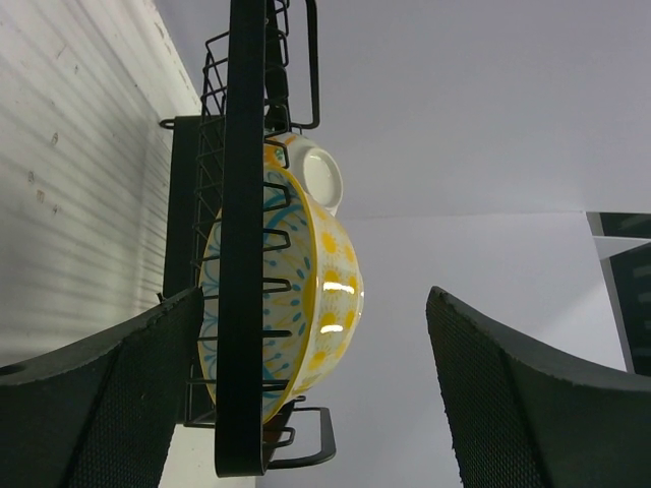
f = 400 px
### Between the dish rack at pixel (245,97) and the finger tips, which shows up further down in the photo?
The finger tips.

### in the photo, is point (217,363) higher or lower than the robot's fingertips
Lower.

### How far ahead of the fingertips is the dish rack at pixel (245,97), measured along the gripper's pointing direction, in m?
0.096 metres.

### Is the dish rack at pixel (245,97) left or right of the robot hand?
Left.

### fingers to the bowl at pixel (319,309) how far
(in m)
0.004 metres.

